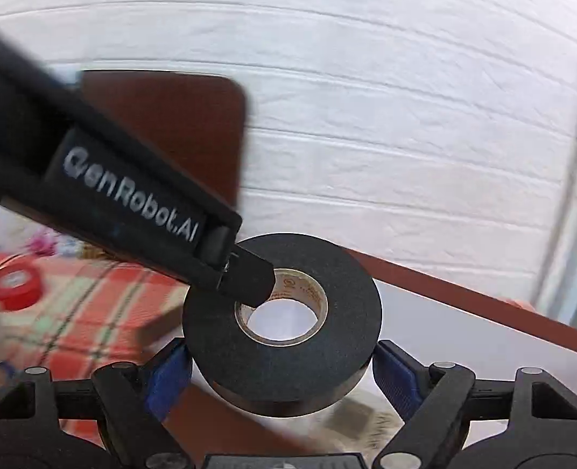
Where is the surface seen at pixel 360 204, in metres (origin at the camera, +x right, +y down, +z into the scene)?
(0.092, -0.038, 0.505)

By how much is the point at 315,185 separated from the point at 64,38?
14.93 inches

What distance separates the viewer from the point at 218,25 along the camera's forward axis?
16.48 inches

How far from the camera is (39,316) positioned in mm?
342

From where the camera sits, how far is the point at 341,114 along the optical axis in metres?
0.463

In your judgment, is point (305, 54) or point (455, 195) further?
point (455, 195)

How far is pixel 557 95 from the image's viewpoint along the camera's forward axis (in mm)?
457

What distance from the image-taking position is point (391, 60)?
442 millimetres

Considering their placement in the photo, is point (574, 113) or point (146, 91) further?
point (574, 113)

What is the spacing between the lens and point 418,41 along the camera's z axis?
0.434 m

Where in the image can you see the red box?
(525, 339)

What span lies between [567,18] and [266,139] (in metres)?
0.483

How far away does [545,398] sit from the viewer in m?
0.071

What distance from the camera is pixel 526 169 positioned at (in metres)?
0.495

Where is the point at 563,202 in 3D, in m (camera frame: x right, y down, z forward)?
(0.427, -0.053, 0.513)

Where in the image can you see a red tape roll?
(13, 285)

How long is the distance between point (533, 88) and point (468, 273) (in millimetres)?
288

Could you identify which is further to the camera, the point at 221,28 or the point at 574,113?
the point at 574,113

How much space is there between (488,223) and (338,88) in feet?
0.936
